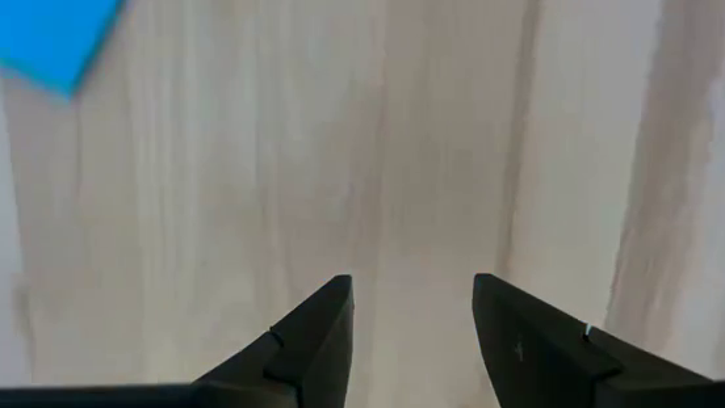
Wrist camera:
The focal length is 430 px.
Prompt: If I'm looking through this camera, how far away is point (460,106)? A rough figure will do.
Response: 6 in, roughly.

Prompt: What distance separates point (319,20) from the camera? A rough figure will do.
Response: Around 6 in.

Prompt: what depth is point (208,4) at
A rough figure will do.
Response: Looks like 6 in.

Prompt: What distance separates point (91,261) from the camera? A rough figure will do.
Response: Roughly 7 in from the viewpoint.

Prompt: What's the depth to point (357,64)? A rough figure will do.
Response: It's 6 in away.

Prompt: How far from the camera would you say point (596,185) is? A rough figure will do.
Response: Point (596,185) sits about 6 in away.

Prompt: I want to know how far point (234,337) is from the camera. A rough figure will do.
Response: Point (234,337) sits about 7 in away.

